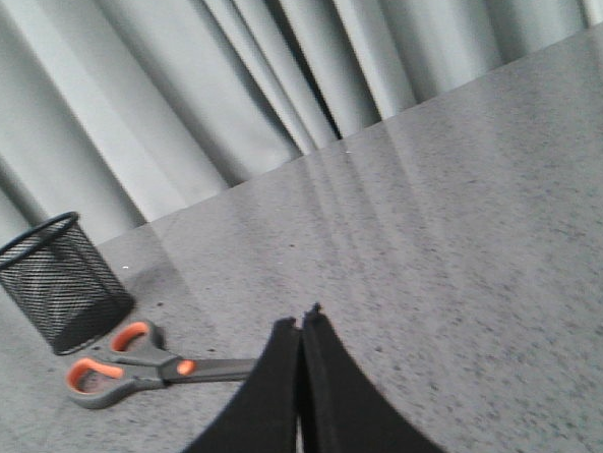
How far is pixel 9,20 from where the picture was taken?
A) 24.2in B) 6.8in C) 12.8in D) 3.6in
A
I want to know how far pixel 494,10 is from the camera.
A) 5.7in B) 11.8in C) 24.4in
C
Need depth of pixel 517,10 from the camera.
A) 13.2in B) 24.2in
B
